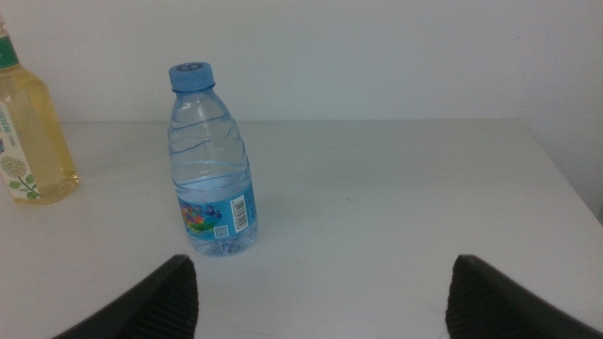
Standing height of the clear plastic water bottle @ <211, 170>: 167 millimeters
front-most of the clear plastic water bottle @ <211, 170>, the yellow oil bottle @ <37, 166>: the clear plastic water bottle
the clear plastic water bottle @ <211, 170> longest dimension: 169 millimeters
